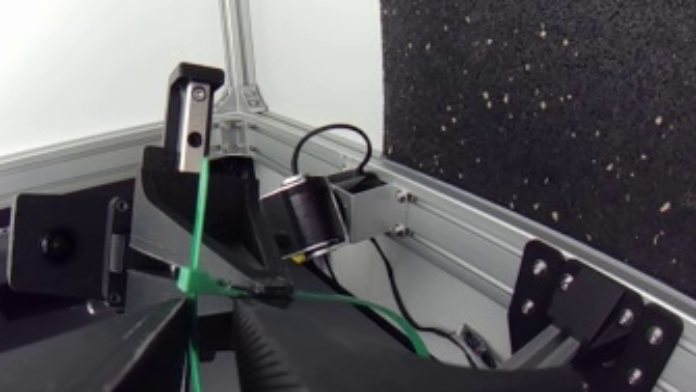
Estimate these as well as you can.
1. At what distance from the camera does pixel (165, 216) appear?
142 millimetres
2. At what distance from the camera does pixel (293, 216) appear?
464 millimetres
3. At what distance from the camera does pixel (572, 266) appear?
343 millimetres
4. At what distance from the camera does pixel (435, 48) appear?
445 millimetres
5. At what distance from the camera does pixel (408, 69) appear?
484 millimetres
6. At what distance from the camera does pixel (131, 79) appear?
703 millimetres
